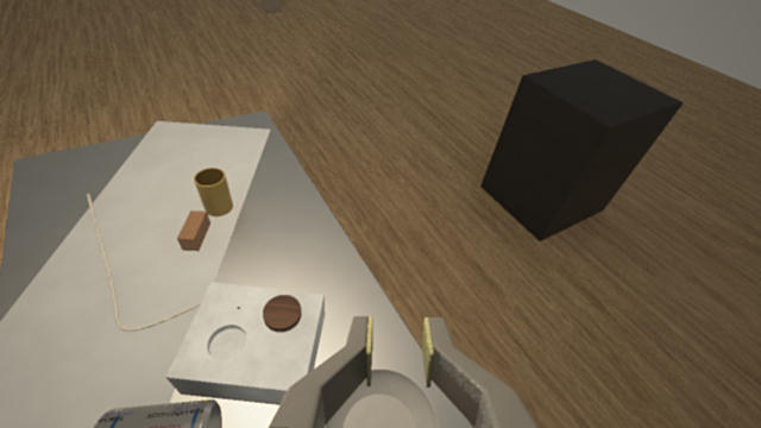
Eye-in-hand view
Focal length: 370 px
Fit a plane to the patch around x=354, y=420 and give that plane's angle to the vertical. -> 90 deg.
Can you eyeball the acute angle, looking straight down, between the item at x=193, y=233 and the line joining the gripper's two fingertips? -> 89 deg.
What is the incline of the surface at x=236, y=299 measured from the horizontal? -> 0 deg.
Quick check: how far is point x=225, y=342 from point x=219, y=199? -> 272 mm.
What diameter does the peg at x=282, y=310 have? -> 48 mm.
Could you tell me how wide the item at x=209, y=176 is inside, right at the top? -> 45 mm.
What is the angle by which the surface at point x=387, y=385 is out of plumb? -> 39 deg.
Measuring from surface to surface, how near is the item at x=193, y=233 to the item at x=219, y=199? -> 17 mm.
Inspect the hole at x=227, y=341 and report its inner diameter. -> 45 mm.
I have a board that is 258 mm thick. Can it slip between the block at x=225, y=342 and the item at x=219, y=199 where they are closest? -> No.
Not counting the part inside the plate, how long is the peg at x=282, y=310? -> 11 mm.
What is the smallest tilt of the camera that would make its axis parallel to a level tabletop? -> 46 deg.
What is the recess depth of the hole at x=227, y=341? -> 10 mm.
